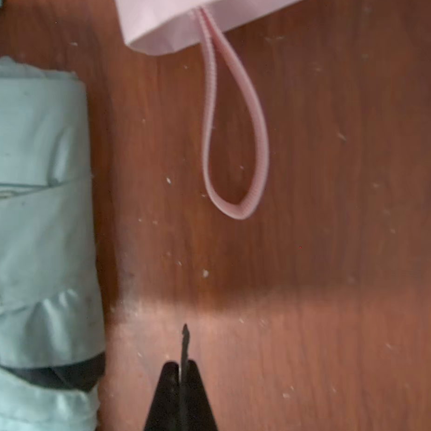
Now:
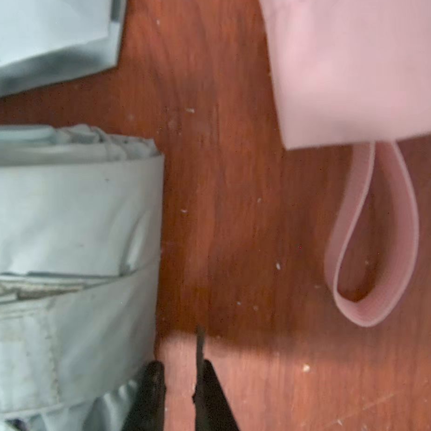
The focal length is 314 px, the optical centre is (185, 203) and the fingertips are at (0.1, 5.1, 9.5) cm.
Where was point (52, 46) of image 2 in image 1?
out of view
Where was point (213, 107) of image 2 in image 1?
[93, 39]
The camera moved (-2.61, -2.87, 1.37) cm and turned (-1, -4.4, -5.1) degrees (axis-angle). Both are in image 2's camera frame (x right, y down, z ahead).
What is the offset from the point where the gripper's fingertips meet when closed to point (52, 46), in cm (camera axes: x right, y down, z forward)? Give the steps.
In image 1: out of view, so can't triangulate
Depth ≈ 7.7 cm
Right of the camera ≈ -3.3 cm
Down from the camera ≈ -3.6 cm
From the fingertips = (right, down, depth) − fingertips = (-3.3, -3.6, 7.7) − (0.1, 5.1, 9.5) = (-3.4, -8.7, -1.8) cm
If I closed now, would that point be between the fingertips? no
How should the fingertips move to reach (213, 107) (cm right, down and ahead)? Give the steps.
In image 1: (93, 39)
Lens distortion: small
Corrected for the turn = (93, 39) rotated by (1, 4.4, 5.1) degrees = (133, 28)
Parallax in x = 133 − 213 = -80 px
Pixels from centre = 133 − 185 = -52 px
Depth = (focal length × move right − pixels from centre × move ahead) ÷ parallax = (314 × (-2.61) − (-52) × 1.37) ÷ (-80) = (-819.54 − (-71.24)) ÷ (-80) = -748.3 ÷ (-80) = 9.4 cm
Right of the camera ≈ 0.8 cm
Down from the camera ≈ -2.7 cm
From the fingertips = (right, down, depth) − fingertips = (0.8, -2.7, 9.4) − (0.1, 5.1, 9.5) = (0.7, -7.8, -0.1) cm
If I closed now, would that point be between the fingertips? no
